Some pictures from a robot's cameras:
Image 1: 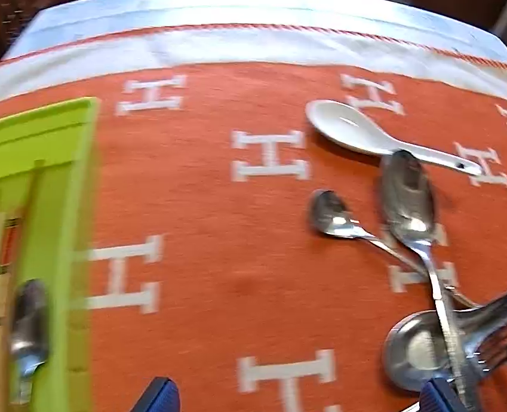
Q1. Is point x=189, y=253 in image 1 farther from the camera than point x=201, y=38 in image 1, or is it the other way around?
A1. point x=201, y=38 in image 1

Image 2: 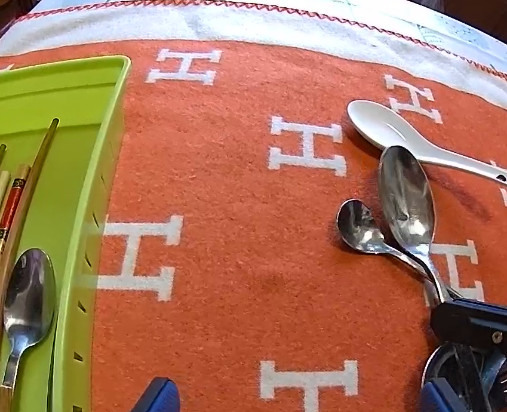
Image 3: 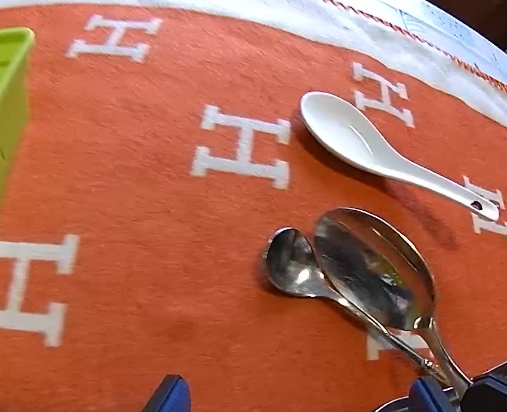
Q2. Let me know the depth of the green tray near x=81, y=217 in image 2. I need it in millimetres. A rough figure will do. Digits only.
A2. 127

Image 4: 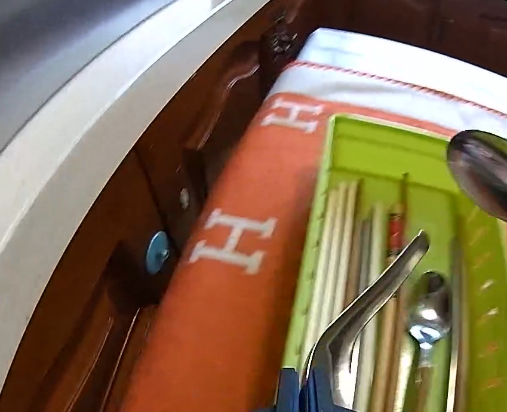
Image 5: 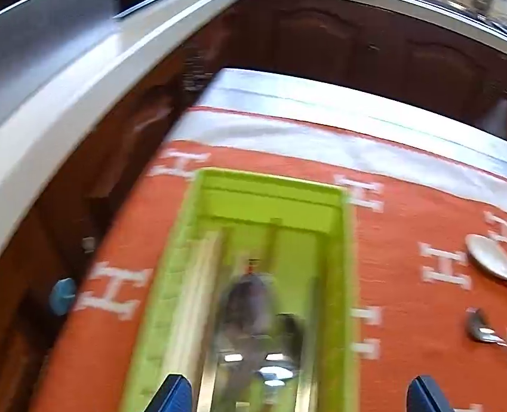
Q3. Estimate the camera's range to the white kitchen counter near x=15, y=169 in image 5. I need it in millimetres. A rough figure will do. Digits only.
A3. 213

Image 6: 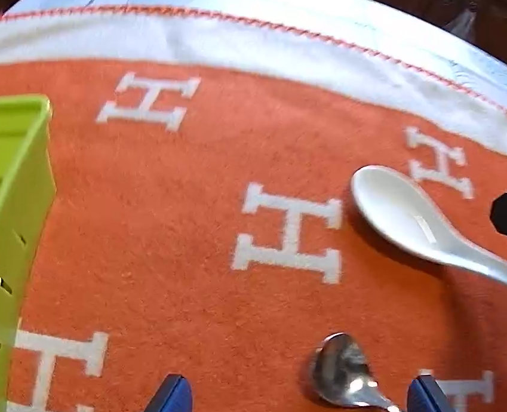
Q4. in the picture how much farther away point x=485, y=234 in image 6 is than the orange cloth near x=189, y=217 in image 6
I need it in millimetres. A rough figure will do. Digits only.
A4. 27

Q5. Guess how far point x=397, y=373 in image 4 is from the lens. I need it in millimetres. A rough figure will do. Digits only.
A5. 171

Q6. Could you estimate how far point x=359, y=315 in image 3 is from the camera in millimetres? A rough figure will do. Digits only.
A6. 153

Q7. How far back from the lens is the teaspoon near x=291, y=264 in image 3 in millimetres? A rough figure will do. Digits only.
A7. 152

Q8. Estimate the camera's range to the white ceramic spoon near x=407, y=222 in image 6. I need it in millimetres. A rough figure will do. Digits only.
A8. 168

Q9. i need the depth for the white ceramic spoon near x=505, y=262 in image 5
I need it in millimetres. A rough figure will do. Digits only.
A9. 294

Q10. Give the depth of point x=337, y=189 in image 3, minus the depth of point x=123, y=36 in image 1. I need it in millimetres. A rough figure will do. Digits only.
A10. -143

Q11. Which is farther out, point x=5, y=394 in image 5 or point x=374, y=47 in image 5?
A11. point x=374, y=47 in image 5

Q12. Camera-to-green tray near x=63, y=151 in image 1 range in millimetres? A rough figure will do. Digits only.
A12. 221

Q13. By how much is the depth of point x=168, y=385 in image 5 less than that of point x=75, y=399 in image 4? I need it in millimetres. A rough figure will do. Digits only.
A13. 113

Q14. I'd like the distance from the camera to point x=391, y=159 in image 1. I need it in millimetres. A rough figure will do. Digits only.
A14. 217

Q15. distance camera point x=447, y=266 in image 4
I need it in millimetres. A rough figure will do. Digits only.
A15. 220

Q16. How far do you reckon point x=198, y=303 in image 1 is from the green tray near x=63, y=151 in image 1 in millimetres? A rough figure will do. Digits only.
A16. 138

